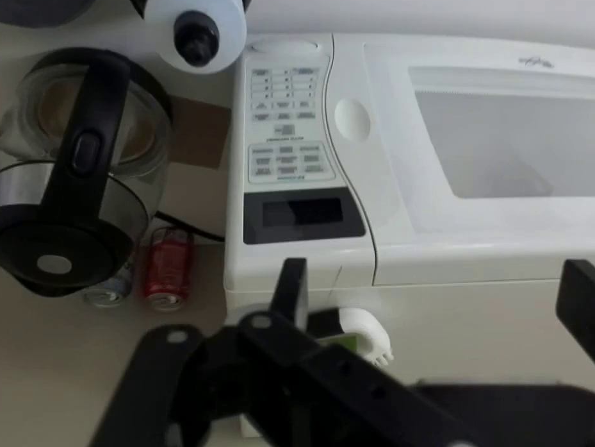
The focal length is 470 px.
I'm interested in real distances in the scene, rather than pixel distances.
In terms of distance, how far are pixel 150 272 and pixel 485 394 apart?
0.668m

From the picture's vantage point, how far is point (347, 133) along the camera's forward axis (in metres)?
0.394

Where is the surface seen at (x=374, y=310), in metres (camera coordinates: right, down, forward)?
(0.060, 0.068, 0.360)

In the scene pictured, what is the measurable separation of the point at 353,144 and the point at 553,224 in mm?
166

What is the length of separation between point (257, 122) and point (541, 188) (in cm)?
25.4

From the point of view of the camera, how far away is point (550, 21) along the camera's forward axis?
50.3 cm

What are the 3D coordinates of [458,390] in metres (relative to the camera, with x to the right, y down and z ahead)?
(0.032, 0.033, 0.091)

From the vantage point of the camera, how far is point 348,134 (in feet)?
1.288

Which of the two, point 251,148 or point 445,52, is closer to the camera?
point 251,148

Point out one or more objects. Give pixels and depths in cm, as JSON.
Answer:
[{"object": "microwave", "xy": [468, 263], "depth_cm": 32.4}, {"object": "brush", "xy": [367, 331], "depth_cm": 35.4}]

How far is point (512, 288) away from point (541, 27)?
1.096 ft

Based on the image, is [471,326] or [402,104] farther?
[402,104]

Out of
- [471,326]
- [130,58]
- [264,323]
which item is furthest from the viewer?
[130,58]

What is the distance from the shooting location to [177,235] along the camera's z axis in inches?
29.72

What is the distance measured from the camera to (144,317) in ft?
2.335

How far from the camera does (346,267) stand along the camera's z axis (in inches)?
12.38

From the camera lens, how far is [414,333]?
1.297ft

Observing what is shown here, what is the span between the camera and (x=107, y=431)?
8.4 cm
